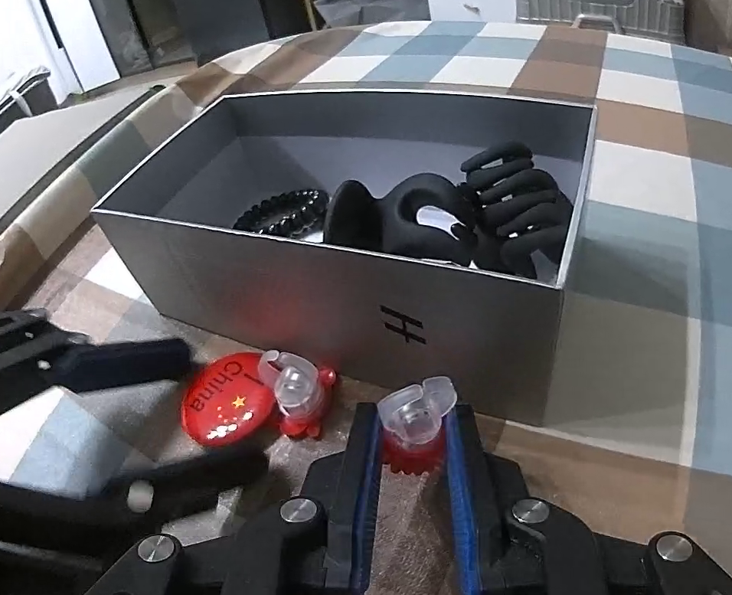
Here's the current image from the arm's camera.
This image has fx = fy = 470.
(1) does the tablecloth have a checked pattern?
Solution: yes, it does
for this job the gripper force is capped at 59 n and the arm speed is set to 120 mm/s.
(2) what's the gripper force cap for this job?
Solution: the gripper force is capped at 59 n.
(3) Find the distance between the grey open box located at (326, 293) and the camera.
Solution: 13.5 centimetres
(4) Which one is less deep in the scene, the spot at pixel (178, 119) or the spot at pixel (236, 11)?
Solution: the spot at pixel (178, 119)
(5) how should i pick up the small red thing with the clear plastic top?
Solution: grip it gently from both sides so the clear plastic top doesn't get bent or pulled off.
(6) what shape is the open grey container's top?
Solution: rectangular
